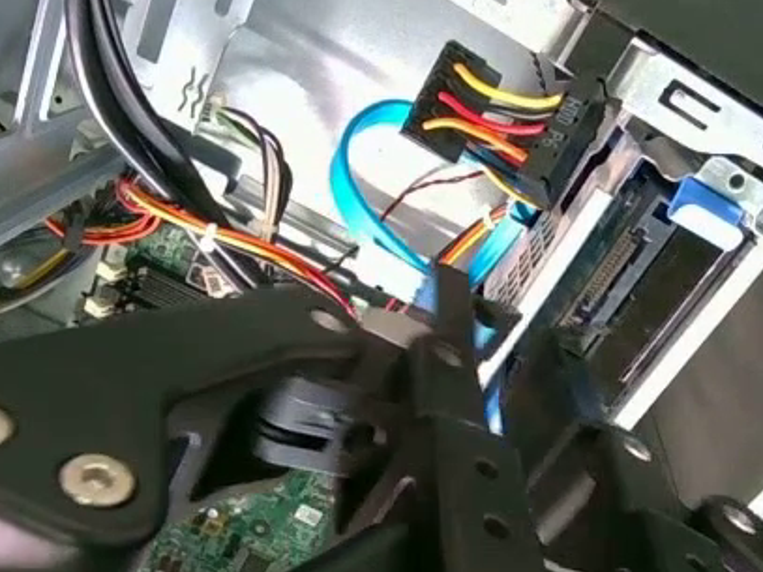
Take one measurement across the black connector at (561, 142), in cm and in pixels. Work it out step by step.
Real size ≈ 2.6 cm
Edge pixels: (531, 197), (596, 79)
Size in the image = √((596 - 531)² + (197 - 79)²) = 135 px
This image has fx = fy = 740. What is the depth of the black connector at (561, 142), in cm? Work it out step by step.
Distance from the camera = focal length · real size / size in the image = 740 · 2.6 / 135 = 14.3 cm
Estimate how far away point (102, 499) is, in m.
0.07
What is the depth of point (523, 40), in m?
0.14
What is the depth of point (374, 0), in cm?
29.3
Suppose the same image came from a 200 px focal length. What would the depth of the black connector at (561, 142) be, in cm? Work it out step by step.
Distance from the camera = focal length · real size / size in the image = 200 · 2.6 / 135 = 3.9 cm
